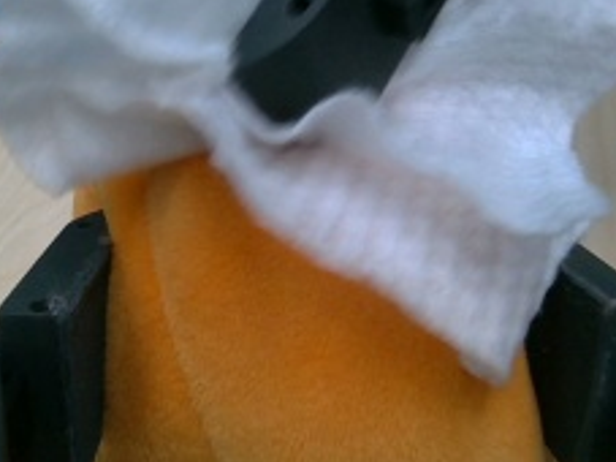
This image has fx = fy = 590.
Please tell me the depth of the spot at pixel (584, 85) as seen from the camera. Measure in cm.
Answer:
That's 9cm.
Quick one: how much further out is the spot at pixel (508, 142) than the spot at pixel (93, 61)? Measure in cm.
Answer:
It's 2cm farther away.
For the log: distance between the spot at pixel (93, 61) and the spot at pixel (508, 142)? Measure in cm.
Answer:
roughly 6cm
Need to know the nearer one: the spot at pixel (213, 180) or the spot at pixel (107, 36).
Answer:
The nearer one is the spot at pixel (107, 36).
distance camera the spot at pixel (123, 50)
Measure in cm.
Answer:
6cm, roughly.
